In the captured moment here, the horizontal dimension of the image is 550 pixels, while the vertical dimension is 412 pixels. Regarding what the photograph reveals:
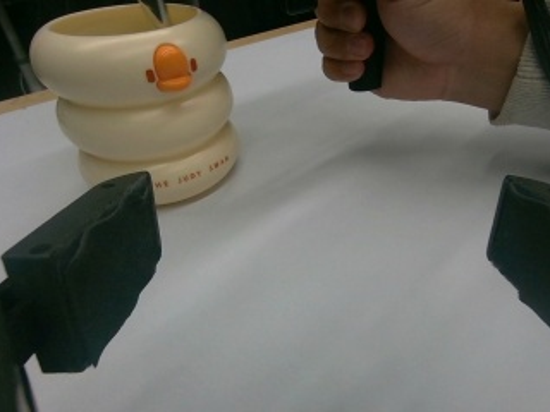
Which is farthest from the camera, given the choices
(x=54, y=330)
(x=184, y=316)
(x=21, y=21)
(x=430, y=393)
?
(x=21, y=21)

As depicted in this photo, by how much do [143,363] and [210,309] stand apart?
0.113 ft

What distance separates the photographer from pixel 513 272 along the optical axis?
0.270ft

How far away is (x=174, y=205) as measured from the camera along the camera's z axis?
0.782ft

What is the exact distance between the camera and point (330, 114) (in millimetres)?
335

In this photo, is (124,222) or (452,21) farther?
(452,21)

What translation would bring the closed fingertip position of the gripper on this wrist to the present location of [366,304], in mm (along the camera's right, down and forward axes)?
(26, 44, 59)

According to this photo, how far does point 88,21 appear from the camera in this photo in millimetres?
227

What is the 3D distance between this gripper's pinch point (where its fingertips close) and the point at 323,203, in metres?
0.122

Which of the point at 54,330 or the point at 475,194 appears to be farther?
the point at 475,194

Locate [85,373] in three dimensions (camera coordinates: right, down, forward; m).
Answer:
(-0.076, 0.067, 0.153)

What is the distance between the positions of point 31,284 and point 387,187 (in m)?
0.213

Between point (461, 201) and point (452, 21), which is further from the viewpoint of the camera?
point (461, 201)

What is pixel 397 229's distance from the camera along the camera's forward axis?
210mm

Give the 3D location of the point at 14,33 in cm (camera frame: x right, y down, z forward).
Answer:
(-92.1, -61.3, 137.4)

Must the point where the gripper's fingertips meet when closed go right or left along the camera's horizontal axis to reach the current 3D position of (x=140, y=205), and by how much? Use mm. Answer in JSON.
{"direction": "left", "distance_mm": 48}

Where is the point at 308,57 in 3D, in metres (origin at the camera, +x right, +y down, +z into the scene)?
(0.043, -0.187, 0.468)

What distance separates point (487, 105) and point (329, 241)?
0.142 m

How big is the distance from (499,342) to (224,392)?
0.114 m

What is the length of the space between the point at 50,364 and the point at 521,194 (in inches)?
3.94

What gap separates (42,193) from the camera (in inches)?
10.14

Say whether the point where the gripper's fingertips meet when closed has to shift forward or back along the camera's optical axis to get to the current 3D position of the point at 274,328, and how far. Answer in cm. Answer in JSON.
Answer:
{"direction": "forward", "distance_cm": 5.3}

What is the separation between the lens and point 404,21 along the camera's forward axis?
0.205 m

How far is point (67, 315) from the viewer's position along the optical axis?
0.067 meters

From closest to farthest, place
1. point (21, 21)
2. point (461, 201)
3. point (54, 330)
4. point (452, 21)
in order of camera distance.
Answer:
point (54, 330)
point (452, 21)
point (461, 201)
point (21, 21)

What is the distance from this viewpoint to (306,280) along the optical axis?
0.184 meters

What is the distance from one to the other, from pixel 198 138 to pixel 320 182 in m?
0.084
